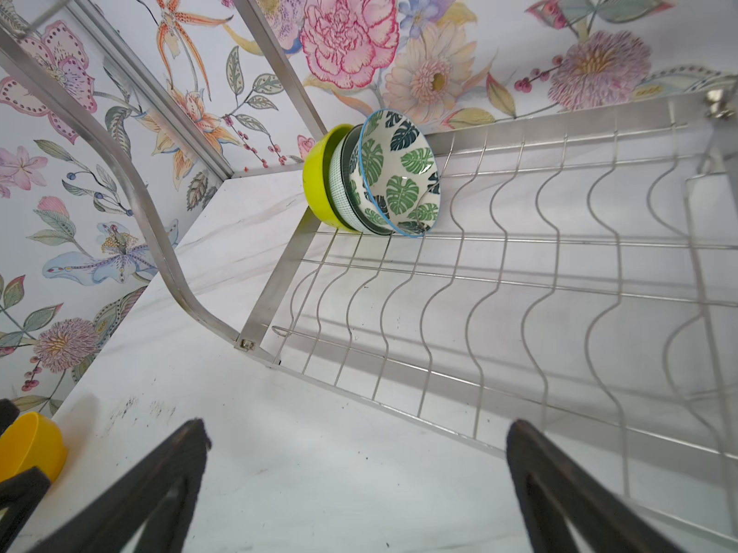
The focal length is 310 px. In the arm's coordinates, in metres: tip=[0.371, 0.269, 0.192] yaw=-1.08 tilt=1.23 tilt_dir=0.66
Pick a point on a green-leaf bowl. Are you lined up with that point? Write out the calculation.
Green-leaf bowl: at (399, 178)
Where the gripper would land if lowered straight down: (462, 501)
Offset right in the picture ≈ 0.009 m, after correcting for the viewing angle (in raw pixels, the point is left of the landing spot)
Offset up in the picture ≈ 0.284 m
Picture right, in the arm's axes = (cos(yaw), sin(yaw)) = (cos(-1.08), sin(-1.08)) = (0.471, -0.882)
Picture up, in the arm's axes = (-sin(yaw), cos(yaw)) = (0.882, 0.471)
Move = offset right × picture right + offset up × picture up = 0.009 × (0.471, -0.882) + 0.284 × (0.882, 0.471) = (0.255, 0.126) m
New position = tip + move = (0.371, 0.269) + (0.255, 0.126) = (0.626, 0.395) m
Length of the move = √(0.255² + 0.126²) = 0.284 m
Lined up (within 0.02 m)? 0.284 ≥ 0.02, so no
